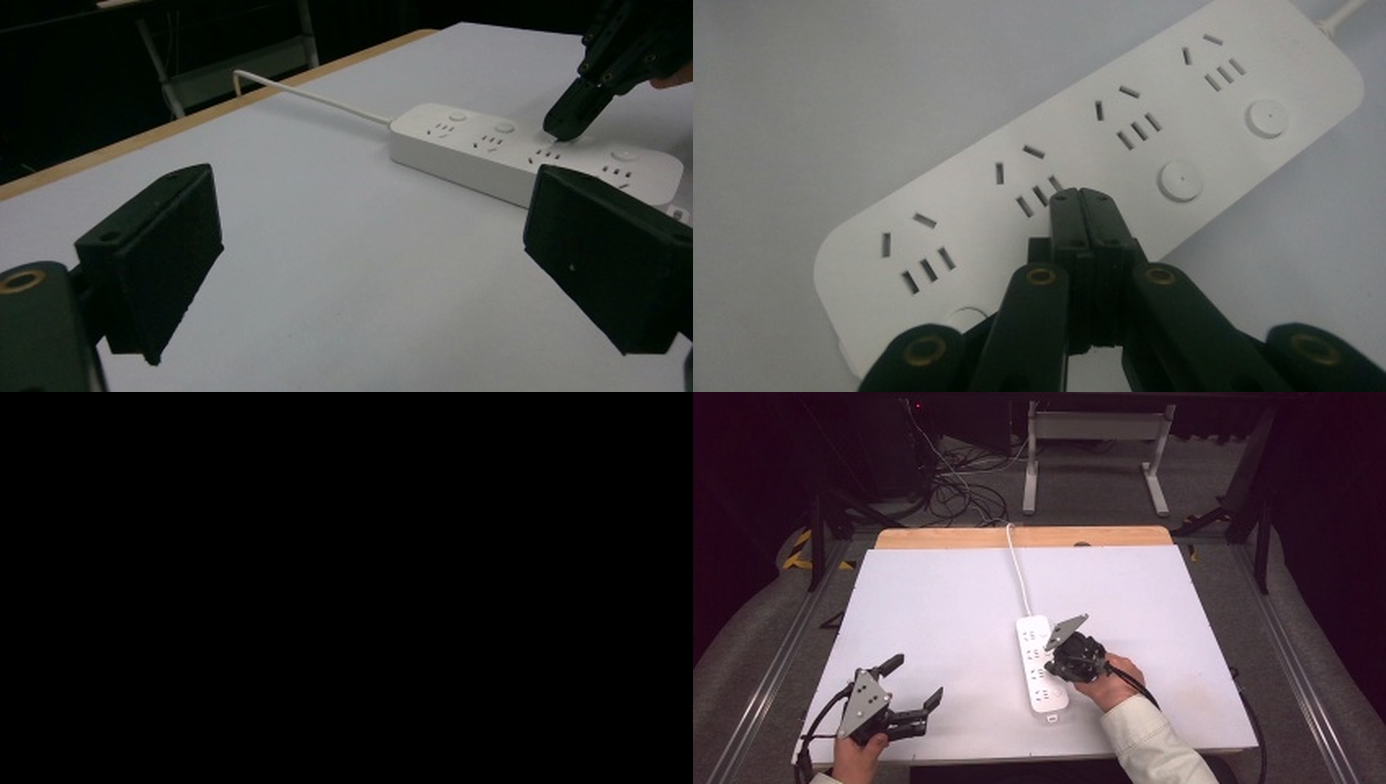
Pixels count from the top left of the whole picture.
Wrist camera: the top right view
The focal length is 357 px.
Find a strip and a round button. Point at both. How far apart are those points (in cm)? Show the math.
Strip: pixel (978, 196), depth ≈ 11.7 cm
Round button: pixel (1179, 180), depth ≈ 11.9 cm
Offset in the image plane ≈ 6.7 cm
Depth offset = 11.9 - 11.7 = 0.2 cm
Total distance = √(offset in the image plane² + depth offset²) = √(6.7² + 0.2²) = 6.7 cm
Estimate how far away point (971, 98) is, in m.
0.161
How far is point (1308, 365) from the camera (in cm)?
4.9
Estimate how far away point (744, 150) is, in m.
0.150
